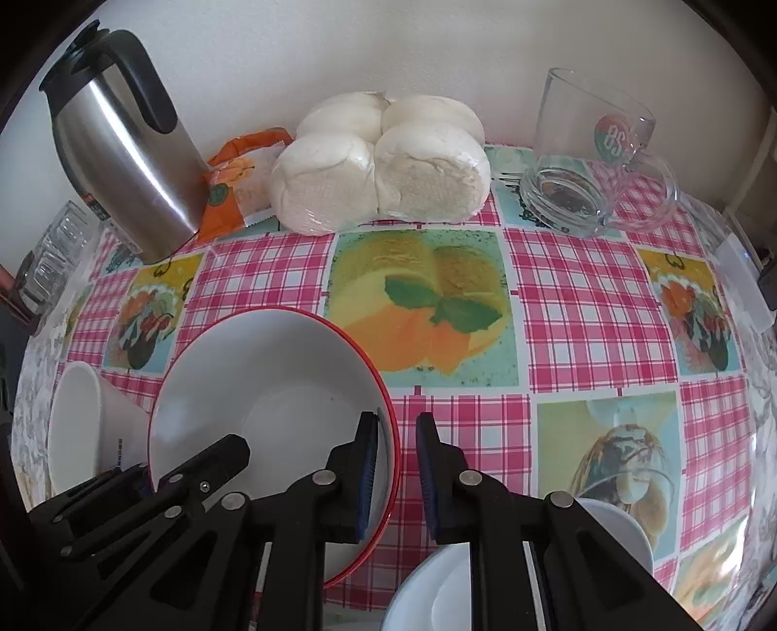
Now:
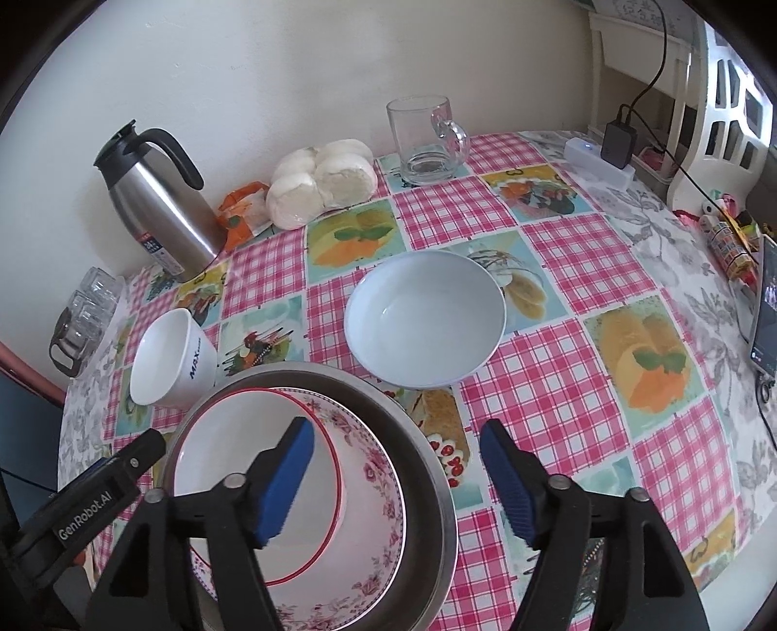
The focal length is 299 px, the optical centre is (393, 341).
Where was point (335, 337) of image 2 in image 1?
hidden
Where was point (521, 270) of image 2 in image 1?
[660, 476]
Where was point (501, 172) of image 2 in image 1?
[660, 253]
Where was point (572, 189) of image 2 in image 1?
[726, 319]
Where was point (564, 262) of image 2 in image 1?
[702, 465]
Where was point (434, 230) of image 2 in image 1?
[573, 352]
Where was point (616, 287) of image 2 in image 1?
[725, 506]
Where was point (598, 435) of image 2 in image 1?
out of view
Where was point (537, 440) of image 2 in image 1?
out of view
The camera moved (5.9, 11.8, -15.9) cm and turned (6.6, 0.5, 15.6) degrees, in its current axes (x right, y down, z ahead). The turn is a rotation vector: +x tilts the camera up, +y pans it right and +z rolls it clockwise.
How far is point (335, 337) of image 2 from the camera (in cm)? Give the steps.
Match in image 1: hidden, so can't triangulate
Depth ≈ 27.7 cm
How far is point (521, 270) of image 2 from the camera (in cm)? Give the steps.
Match in image 1: (660, 476)
Lens distortion: too large to triangulate
Depth ≈ 26.6 cm
